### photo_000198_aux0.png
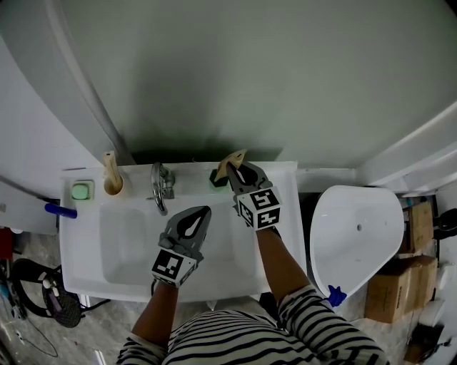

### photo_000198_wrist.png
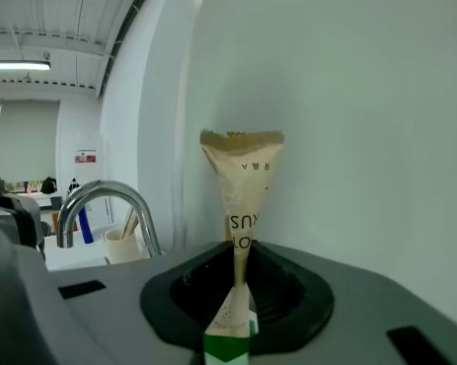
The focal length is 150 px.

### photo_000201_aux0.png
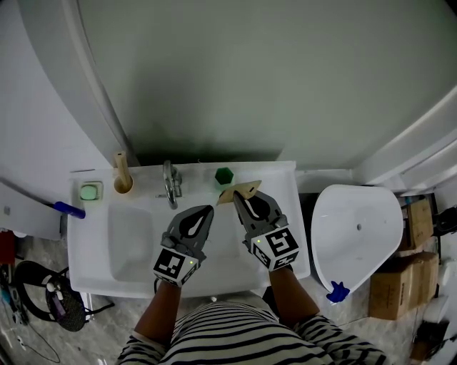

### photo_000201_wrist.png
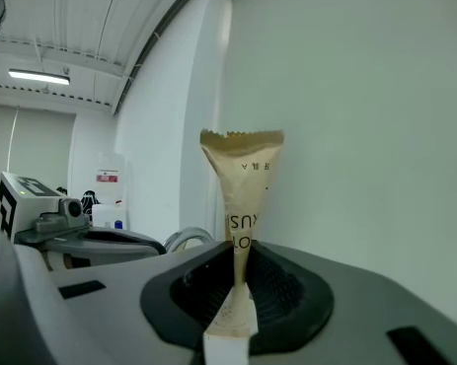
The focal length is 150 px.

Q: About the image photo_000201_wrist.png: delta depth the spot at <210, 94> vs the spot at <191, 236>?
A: Approximately 33.7 centimetres.
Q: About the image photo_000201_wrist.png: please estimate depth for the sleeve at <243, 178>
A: Approximately 8.6 centimetres.
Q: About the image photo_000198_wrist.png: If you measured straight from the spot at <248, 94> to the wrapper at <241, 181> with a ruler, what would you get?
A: Approximately 31.3 centimetres.
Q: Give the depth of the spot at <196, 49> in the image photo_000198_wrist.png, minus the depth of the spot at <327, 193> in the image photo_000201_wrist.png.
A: 11.3 centimetres.
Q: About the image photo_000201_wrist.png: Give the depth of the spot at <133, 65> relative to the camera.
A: Approximately 156.5 centimetres.
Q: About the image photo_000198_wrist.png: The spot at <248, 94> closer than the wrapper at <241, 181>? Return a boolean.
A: False
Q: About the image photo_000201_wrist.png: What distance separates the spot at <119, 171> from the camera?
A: Approximately 115.9 centimetres.
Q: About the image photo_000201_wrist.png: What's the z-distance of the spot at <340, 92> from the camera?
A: Approximately 29.2 centimetres.
